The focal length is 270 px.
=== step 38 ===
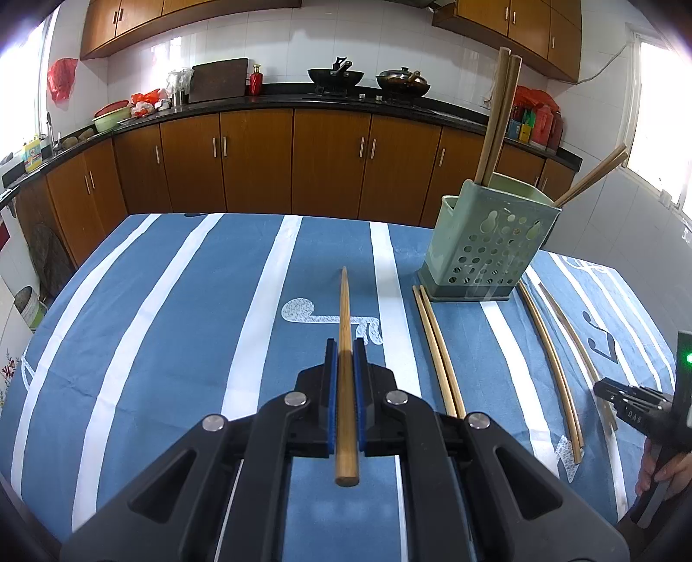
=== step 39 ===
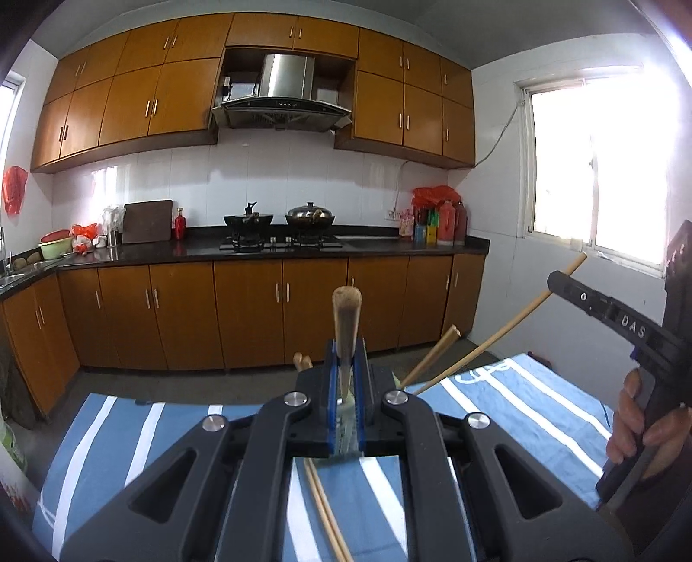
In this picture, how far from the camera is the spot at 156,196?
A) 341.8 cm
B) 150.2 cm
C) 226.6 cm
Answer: B
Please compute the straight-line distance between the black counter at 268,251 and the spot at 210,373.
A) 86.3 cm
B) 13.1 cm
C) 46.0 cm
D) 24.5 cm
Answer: A
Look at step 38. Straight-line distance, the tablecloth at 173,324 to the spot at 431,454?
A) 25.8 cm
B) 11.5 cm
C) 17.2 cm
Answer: A
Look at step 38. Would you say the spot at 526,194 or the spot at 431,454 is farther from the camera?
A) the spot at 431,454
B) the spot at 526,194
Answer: B
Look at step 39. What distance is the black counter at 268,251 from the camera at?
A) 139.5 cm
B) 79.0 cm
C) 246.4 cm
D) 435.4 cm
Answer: A
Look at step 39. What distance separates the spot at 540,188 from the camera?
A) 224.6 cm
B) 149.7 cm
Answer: B
